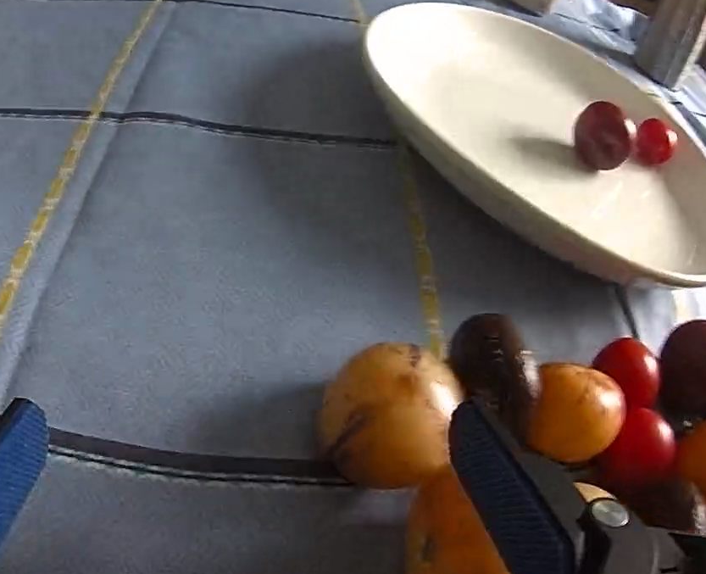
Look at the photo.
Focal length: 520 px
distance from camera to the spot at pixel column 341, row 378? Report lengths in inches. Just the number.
5.8
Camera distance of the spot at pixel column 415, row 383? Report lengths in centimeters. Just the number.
13.9
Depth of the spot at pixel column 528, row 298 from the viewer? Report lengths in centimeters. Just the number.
21.8
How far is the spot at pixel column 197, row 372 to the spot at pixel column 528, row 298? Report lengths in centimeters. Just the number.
14.0
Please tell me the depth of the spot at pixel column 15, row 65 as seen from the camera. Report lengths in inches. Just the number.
9.5
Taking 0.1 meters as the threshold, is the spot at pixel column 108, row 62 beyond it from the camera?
yes
